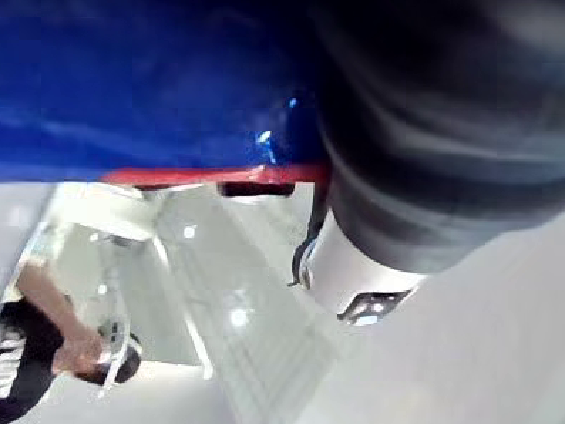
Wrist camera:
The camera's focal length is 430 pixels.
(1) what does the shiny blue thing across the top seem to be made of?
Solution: smooth plastic or painted metal
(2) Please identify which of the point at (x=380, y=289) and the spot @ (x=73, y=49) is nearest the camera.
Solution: The spot @ (x=73, y=49) is in front.
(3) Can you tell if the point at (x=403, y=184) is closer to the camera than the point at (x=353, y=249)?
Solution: Yes.
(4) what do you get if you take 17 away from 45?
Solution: twenty-eight
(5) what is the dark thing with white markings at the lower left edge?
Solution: it looks like a shirt that someone is wearing.
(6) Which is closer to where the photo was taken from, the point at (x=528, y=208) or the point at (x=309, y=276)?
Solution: The point at (x=528, y=208) is closer to the camera.
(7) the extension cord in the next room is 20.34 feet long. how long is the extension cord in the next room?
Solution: the extension cord is 20.34 feet long.
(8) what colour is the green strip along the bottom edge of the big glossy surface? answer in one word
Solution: red
